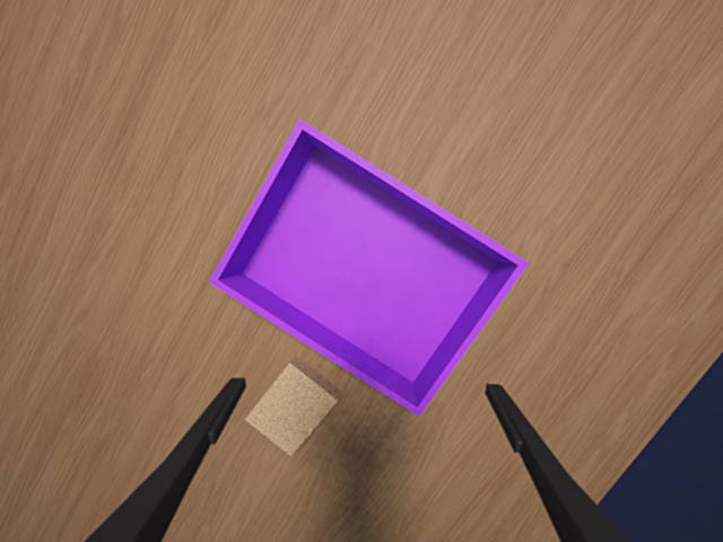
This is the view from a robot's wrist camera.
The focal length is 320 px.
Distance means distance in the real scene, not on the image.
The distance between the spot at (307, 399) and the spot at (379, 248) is 17.4 cm.
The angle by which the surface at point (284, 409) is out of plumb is 90 degrees.
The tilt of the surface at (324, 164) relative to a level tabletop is 0 degrees.
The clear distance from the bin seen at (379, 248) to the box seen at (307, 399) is 4.1 cm.
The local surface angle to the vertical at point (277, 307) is 0 degrees.
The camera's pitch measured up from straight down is 8 degrees.
